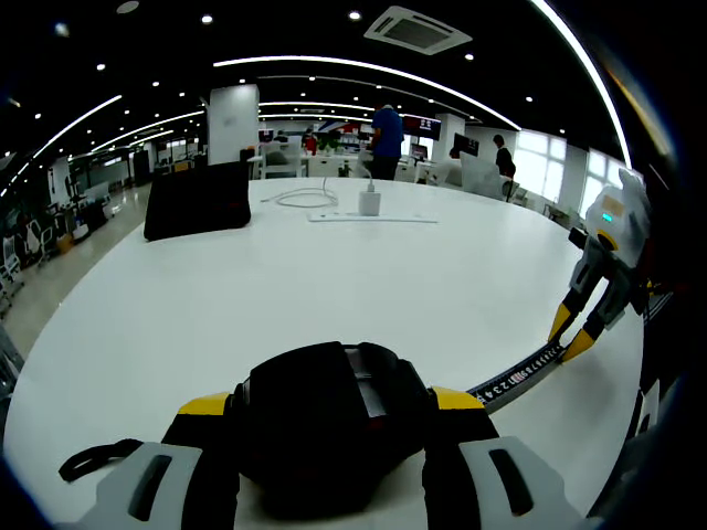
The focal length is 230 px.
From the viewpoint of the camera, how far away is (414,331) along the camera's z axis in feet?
0.676

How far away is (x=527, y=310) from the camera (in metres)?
0.240

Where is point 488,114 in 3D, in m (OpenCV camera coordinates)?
(3.606, -4.099, 3.856)

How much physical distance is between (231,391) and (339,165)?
3.407 metres

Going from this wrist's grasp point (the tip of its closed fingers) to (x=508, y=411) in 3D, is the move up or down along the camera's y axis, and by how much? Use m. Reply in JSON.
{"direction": "down", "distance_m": 0.043}

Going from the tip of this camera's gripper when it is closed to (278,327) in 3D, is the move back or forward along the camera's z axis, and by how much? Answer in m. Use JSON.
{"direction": "forward", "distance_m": 0.084}

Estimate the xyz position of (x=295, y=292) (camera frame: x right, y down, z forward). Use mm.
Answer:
(-49, 12, 247)

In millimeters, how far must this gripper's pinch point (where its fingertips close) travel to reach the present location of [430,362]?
91

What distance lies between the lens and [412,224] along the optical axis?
48.0 centimetres

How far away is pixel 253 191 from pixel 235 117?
17.281 feet

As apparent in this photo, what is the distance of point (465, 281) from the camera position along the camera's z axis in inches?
11.47

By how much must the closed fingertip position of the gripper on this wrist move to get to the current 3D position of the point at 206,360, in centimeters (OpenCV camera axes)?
(-11.2, 0.5, 4.3)

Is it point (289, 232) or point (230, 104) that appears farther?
point (230, 104)

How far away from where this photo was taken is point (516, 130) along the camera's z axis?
12.570 feet

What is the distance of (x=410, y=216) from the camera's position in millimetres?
522

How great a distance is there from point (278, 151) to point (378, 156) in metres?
1.265

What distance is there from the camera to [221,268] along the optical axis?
0.911 ft

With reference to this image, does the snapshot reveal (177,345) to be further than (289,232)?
No

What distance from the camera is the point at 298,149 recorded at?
257.4 cm

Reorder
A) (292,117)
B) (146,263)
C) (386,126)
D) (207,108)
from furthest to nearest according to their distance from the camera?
(292,117) > (207,108) > (386,126) > (146,263)

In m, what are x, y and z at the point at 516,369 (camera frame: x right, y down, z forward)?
(0.150, 0.076, 0.152)

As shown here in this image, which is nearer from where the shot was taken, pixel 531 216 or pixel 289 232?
pixel 289 232

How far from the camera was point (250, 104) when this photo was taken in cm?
399.3

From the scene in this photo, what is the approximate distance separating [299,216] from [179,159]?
6119mm

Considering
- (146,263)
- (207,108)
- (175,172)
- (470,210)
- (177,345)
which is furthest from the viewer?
(207,108)

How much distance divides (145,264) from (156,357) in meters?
0.215

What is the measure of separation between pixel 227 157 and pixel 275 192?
17.075 ft
